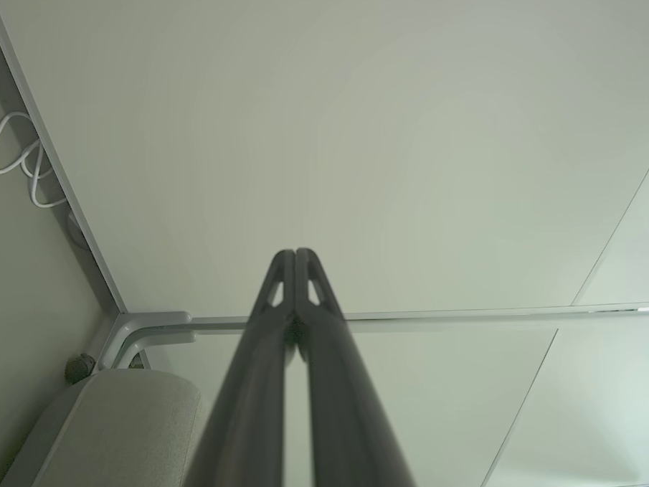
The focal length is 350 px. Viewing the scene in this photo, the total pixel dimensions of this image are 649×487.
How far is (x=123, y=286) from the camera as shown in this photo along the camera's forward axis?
83.9 centimetres

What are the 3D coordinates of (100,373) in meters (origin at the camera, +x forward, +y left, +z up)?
(0.686, 0.454, -0.264)

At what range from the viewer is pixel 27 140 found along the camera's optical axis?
65.3 centimetres

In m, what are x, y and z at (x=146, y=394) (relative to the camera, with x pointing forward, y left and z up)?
(0.646, 0.334, -0.285)

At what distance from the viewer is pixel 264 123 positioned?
629 millimetres

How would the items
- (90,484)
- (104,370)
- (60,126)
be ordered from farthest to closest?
(104,370), (60,126), (90,484)

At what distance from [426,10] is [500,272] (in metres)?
0.608

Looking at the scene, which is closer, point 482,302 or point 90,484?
point 90,484

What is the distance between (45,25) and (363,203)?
63.4 cm

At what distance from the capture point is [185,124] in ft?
2.035

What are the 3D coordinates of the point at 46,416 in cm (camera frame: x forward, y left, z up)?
(61.7, 51.8, -32.4)

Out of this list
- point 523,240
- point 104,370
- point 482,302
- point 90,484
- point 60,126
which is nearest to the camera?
point 90,484

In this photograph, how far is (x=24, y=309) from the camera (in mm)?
639

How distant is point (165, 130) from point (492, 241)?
0.728 m

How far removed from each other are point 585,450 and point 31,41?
2037mm

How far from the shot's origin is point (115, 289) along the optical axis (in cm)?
84.4

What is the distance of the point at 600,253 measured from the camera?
0.853 m

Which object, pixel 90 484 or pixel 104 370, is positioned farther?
pixel 104 370

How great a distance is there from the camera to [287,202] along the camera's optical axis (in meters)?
0.728

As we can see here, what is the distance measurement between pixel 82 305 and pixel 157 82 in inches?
22.77

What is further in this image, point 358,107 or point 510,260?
point 510,260

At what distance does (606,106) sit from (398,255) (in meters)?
0.481

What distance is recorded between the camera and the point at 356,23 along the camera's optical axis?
1.796 ft
